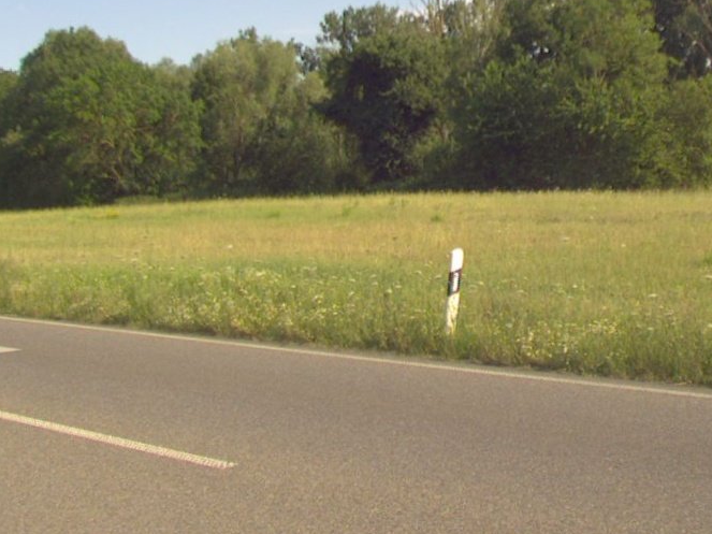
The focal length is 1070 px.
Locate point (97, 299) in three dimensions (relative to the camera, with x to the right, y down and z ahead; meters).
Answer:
(-3.65, 0.44, 15.52)

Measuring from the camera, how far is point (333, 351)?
1097cm

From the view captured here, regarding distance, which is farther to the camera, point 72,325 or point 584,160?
point 584,160

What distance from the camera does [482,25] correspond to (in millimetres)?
68345

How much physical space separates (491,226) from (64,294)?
8.94 m

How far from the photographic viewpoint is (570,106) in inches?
2080

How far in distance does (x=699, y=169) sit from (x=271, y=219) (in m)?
28.8

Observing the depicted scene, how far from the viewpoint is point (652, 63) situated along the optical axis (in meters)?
53.5

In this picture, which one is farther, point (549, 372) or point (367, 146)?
point (367, 146)

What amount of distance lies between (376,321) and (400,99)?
208ft

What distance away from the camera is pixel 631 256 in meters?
15.1

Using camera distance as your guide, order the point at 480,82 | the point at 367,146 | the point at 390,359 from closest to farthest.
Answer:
the point at 390,359 < the point at 480,82 < the point at 367,146

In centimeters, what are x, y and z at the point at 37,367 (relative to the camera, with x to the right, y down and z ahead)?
(-299, 91, 1036)

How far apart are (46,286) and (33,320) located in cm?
144

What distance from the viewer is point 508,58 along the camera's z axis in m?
63.6

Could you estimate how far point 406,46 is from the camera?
77.3 m

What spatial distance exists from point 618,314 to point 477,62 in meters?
60.1

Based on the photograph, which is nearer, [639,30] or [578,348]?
[578,348]

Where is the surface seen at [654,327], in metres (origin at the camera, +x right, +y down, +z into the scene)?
(2.64, 0.51, 9.36)

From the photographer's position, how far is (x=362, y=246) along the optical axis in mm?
19268

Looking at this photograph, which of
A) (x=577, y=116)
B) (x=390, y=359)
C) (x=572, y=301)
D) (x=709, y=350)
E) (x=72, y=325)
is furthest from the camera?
(x=577, y=116)

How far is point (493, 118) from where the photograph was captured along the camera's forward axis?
195ft

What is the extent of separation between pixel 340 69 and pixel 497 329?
67649mm
